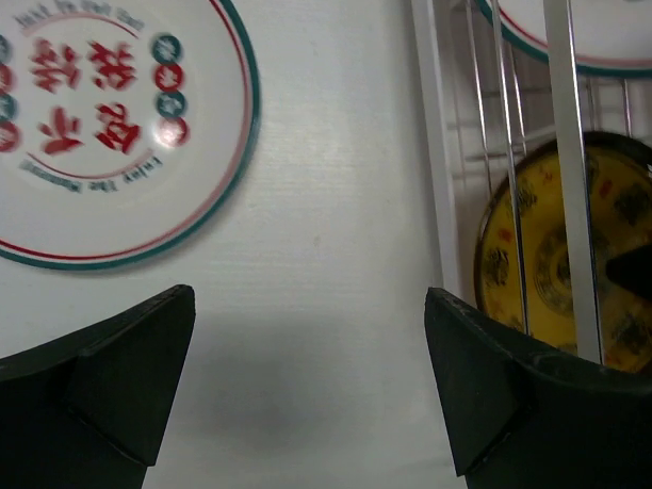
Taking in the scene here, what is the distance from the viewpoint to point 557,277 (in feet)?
0.782

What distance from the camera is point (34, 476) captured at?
0.071 metres

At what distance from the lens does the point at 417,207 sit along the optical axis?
295 mm

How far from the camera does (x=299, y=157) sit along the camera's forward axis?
0.917ft

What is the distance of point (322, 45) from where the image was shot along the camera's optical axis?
28.0cm

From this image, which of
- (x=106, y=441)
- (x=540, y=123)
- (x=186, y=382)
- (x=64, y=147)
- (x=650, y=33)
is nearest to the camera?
(x=106, y=441)

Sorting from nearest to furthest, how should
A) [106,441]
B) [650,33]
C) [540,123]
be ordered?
[106,441], [650,33], [540,123]

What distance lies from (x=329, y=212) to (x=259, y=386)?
4.96 inches

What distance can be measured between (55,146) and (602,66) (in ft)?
0.960

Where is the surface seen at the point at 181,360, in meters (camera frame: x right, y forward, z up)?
(-0.048, 0.139, -0.039)

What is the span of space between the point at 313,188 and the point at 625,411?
0.800 ft

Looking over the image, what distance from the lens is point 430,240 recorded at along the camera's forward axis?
29.8 cm

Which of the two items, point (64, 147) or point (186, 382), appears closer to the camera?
point (64, 147)

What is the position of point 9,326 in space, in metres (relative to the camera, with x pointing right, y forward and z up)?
(-0.193, 0.249, -0.050)

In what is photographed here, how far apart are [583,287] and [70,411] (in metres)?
0.167

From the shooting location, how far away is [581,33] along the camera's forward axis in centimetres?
20.7

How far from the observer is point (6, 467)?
65mm

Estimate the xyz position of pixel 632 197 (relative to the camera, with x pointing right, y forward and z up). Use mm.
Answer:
(177, 241, 27)

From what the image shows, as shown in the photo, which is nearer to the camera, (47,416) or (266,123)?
(47,416)

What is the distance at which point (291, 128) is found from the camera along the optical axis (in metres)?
0.278

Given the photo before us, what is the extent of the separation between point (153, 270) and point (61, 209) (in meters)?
0.062

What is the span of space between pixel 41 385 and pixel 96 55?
0.235m
